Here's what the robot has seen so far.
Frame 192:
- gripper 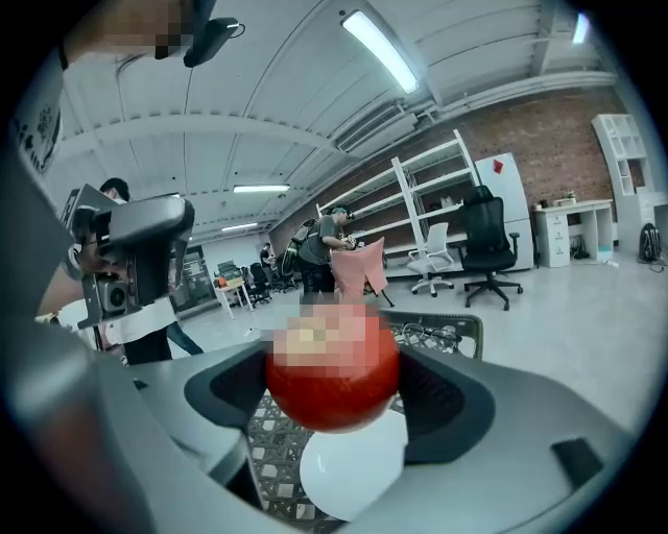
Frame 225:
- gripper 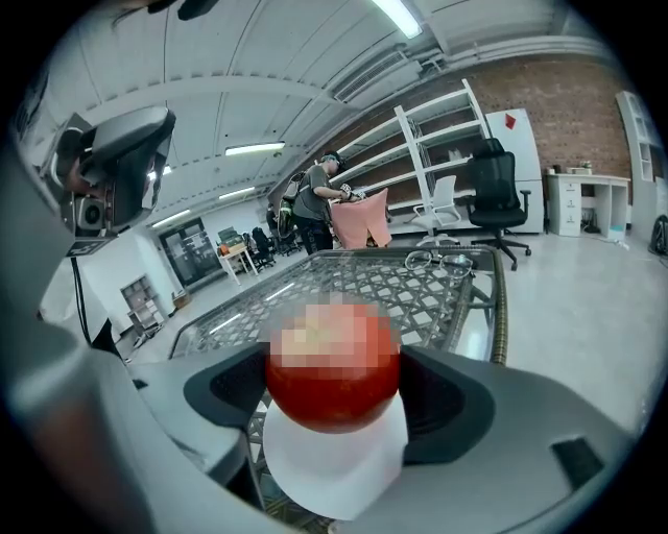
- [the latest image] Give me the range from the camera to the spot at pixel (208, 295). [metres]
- about 3.17 metres
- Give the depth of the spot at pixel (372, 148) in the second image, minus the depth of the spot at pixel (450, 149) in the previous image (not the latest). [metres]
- 0.88 metres
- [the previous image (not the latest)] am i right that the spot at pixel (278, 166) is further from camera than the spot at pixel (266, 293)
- no
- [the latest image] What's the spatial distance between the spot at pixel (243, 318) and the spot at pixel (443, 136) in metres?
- about 2.48 metres
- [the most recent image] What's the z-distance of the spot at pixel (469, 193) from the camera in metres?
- about 1.44 metres
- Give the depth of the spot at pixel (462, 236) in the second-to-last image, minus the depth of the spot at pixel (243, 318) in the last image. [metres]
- 1.32 metres
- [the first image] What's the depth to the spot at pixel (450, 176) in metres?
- about 1.53 metres
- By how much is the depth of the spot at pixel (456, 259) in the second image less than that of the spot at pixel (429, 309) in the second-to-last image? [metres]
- 1.18 metres
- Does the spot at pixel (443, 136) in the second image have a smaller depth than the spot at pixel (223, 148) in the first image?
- yes
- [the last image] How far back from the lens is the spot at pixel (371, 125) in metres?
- about 2.18 metres
